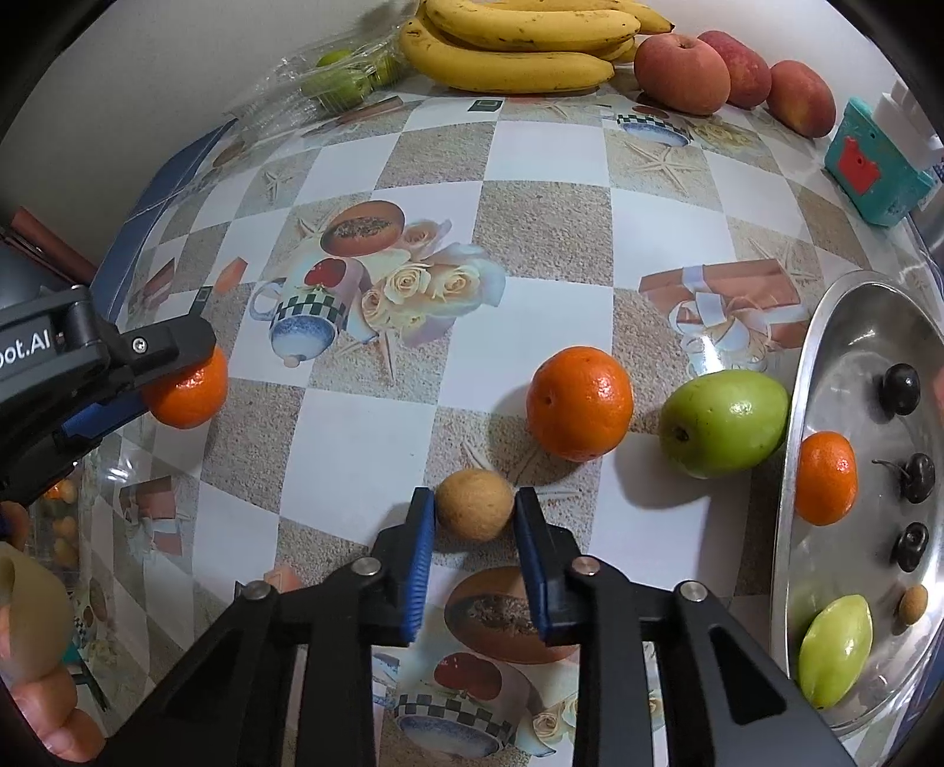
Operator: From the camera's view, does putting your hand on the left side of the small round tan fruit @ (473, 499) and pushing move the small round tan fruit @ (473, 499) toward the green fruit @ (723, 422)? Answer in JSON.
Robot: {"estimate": "yes"}
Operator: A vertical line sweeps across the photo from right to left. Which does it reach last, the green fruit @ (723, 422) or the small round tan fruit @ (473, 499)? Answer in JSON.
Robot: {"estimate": "the small round tan fruit"}
